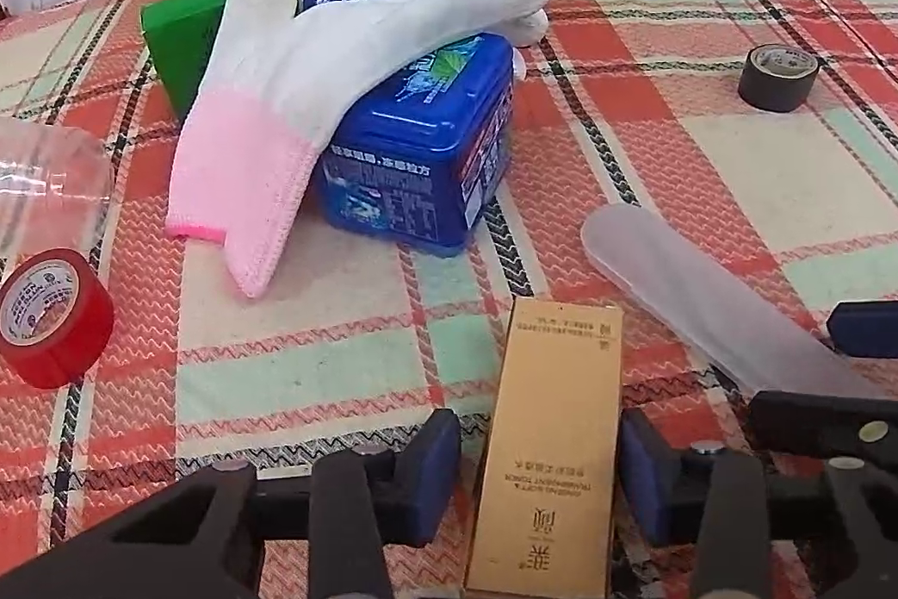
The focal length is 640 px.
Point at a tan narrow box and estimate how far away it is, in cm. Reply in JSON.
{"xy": [540, 541], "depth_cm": 12.3}
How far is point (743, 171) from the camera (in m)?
0.249
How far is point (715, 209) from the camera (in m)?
0.233
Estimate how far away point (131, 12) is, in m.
0.317
